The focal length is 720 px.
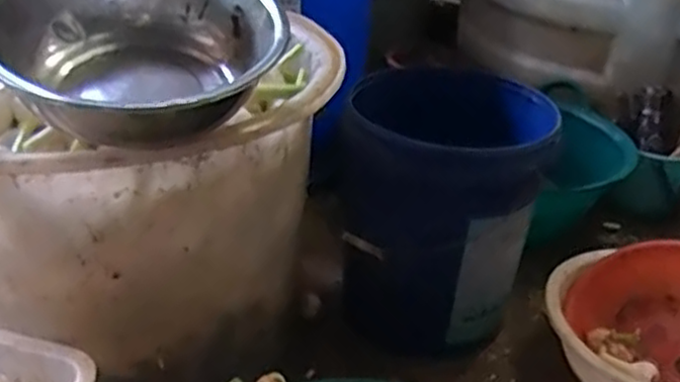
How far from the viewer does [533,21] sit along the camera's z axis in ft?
5.26

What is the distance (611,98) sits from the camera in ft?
5.13

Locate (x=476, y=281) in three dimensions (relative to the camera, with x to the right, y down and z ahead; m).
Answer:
(0.195, 0.130, 1.028)

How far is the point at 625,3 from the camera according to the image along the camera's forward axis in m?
1.48

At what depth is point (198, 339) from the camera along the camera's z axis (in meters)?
0.90

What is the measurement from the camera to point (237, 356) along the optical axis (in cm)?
94.5

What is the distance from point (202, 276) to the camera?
863 mm

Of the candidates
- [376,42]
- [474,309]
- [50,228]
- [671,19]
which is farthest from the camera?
[376,42]

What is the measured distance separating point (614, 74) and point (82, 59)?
1.17 meters

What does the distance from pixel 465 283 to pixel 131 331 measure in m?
0.46

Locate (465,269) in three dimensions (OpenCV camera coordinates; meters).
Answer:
(0.175, 0.109, 0.998)

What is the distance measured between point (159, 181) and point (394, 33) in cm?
137.3

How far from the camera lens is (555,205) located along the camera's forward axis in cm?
127.2

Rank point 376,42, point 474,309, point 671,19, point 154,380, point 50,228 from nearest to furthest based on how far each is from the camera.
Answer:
point 50,228
point 154,380
point 474,309
point 671,19
point 376,42

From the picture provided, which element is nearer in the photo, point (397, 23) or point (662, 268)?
point (662, 268)

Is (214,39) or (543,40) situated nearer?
(214,39)

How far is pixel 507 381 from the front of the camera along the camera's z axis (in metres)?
1.05

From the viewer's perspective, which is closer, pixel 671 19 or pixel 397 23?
pixel 671 19

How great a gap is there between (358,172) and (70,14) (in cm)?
44.3

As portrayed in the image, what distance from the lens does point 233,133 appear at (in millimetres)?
747

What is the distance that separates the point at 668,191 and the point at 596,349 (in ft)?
1.79

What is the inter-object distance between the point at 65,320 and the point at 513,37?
1197 millimetres

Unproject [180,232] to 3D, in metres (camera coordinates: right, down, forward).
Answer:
(-0.181, 0.048, 0.815)
